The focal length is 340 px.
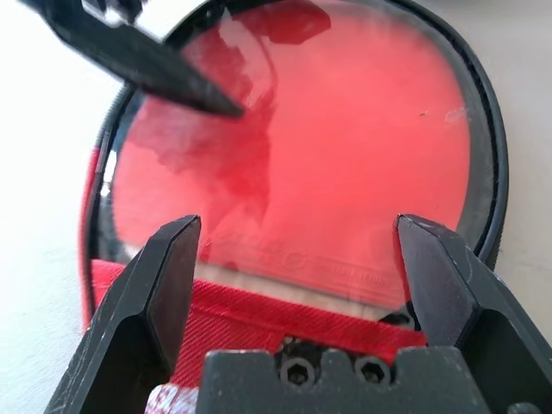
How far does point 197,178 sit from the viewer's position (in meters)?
0.156

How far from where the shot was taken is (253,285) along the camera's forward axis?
0.131m

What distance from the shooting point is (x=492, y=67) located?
15.7cm

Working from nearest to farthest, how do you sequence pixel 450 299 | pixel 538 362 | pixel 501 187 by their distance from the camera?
pixel 538 362, pixel 450 299, pixel 501 187

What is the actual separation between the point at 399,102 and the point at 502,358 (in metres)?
0.116

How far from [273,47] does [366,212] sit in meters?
0.105

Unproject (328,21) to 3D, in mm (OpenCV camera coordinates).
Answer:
(30, -99, 181)

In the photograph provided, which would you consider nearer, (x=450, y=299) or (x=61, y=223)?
(x=450, y=299)

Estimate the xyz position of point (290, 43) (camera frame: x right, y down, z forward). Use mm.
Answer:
(10, -87, 181)

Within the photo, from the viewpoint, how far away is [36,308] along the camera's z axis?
6.04 inches

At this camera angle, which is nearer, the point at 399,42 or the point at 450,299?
the point at 450,299

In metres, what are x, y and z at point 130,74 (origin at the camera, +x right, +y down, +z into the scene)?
(-0.054, -0.051, 0.130)

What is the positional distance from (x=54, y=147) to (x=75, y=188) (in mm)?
35

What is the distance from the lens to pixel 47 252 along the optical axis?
0.164 metres

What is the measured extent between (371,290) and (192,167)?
0.094 m

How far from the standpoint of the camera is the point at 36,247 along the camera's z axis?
0.546 ft

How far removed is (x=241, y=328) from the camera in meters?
0.120

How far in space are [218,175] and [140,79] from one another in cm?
5.0

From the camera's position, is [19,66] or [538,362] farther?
[19,66]

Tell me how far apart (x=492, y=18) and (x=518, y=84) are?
4.3cm

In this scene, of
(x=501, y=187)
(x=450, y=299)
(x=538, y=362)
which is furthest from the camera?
(x=501, y=187)

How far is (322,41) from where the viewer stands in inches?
6.98

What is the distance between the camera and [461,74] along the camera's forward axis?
6.16 inches
